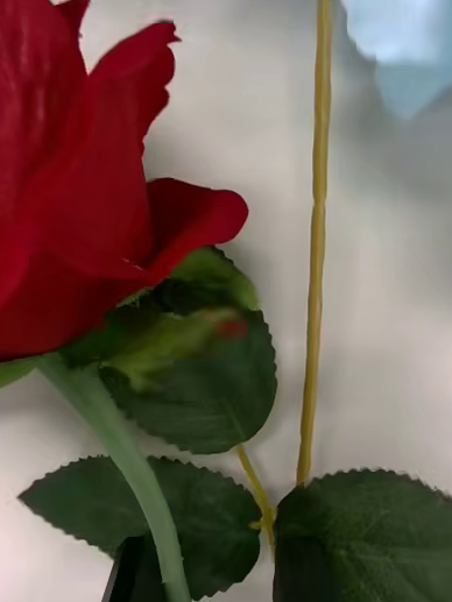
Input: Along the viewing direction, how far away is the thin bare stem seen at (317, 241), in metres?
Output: About 0.118 metres.
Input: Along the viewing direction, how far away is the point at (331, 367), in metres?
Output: About 0.118 metres.
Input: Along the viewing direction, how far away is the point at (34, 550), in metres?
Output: About 0.111 metres.
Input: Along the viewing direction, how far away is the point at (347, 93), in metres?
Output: About 0.119 metres.
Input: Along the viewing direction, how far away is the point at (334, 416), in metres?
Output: About 0.118 metres.
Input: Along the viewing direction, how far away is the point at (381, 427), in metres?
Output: About 0.119 metres.
